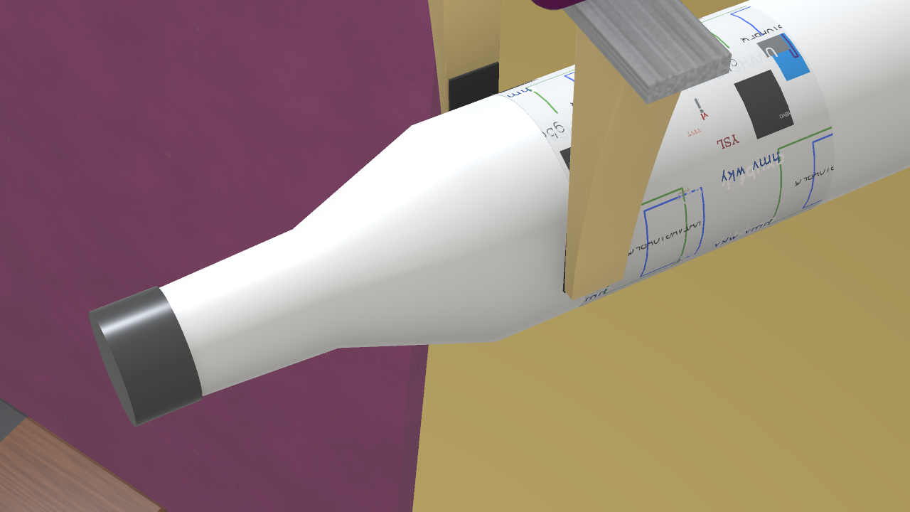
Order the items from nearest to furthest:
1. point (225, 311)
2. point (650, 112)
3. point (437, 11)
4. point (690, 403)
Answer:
1. point (650, 112)
2. point (225, 311)
3. point (437, 11)
4. point (690, 403)

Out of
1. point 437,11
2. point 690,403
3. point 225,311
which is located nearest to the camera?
point 225,311

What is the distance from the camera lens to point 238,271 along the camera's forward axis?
0.40 m

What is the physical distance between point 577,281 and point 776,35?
0.09 metres

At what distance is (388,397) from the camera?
39.56 inches

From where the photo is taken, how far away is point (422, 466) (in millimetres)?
1559

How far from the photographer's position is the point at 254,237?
975 millimetres

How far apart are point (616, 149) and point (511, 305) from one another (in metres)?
0.06

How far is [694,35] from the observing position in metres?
0.33

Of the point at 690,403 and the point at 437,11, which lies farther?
the point at 690,403

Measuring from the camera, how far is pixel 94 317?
0.39 m

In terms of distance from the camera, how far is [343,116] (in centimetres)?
84.5

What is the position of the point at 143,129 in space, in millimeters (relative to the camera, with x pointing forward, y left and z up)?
(969, 184, 75)

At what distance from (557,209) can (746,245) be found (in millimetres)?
1392

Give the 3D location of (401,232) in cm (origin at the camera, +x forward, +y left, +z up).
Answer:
(39.6, 1.3, 0.6)

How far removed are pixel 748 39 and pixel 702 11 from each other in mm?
1601

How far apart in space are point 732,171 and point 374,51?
0.40 metres

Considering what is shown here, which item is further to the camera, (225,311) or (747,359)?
(747,359)

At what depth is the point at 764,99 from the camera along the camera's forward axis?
1.378 ft

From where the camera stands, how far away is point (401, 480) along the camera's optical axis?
3.507ft

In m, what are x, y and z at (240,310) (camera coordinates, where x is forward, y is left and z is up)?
(0.391, 0.051, -0.013)

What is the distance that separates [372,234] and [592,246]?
53 millimetres
